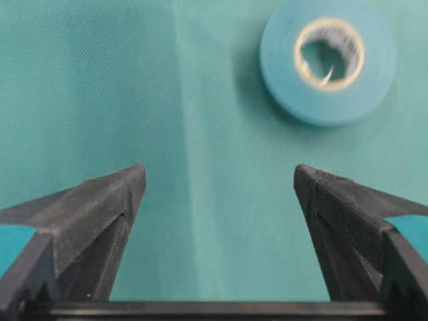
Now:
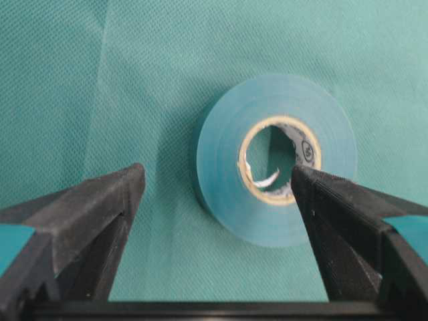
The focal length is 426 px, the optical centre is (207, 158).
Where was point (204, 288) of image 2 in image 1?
hidden
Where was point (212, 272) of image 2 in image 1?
[302, 160]
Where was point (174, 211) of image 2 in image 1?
[258, 119]
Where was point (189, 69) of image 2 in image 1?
[241, 14]
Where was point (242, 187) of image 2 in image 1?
[303, 82]
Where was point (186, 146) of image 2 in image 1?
[255, 69]
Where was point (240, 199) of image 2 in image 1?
[305, 88]
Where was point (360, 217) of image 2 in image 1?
on the gripper
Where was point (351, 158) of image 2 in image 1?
[387, 38]
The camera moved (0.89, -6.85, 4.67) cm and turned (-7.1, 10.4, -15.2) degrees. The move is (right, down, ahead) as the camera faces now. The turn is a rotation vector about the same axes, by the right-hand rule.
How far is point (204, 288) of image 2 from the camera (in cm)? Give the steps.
In image 1: hidden, so can't triangulate
Depth ≈ 18.3 cm
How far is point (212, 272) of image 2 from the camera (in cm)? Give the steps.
In image 1: (302, 160)
Lens distortion: small
With the camera's turn undone = (302, 160) rotated by (7.1, -10.4, 15.2) degrees = (227, 122)
Shift in y = 122 - 272 = -150 px
Pixels from centre = 122 - 158 = -36 px
Depth = (focal length · move down - pixels from centre · move ahead) / shift = (426 · (-6.85) - (-36) · 4.67) / (-150) = (-2918.1 - (-168.12)) / (-150) = -2749.98 / (-150) = 18.3 cm
